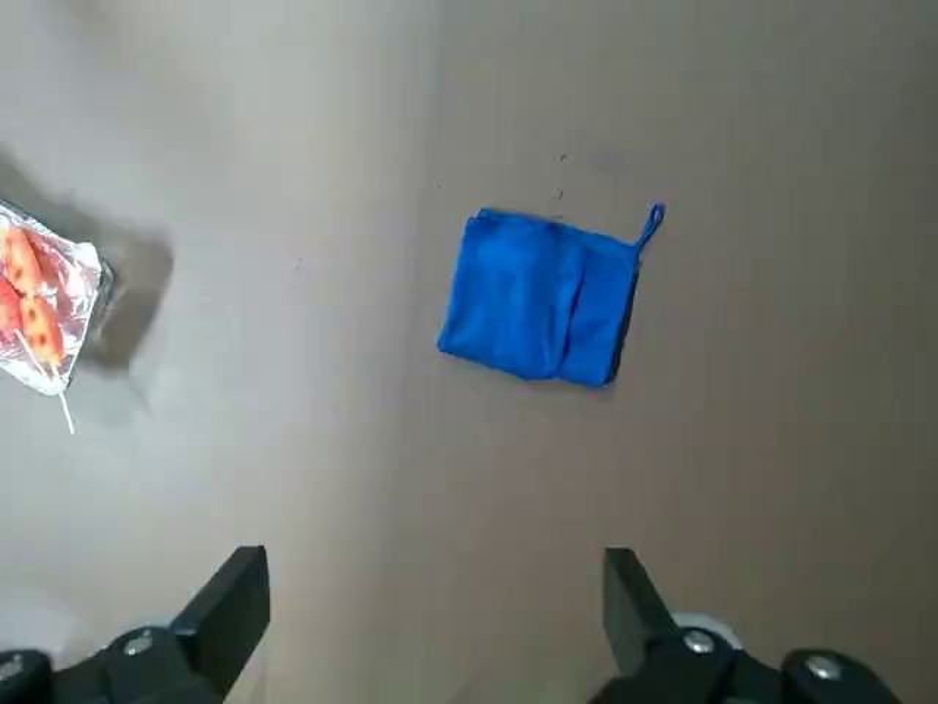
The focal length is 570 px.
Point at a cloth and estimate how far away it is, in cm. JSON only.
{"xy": [543, 286], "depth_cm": 54.4}
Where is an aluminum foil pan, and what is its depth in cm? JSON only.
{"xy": [74, 282], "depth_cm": 56.5}
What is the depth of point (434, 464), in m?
0.583
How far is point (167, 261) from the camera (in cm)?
56.9
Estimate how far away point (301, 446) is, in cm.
58.7
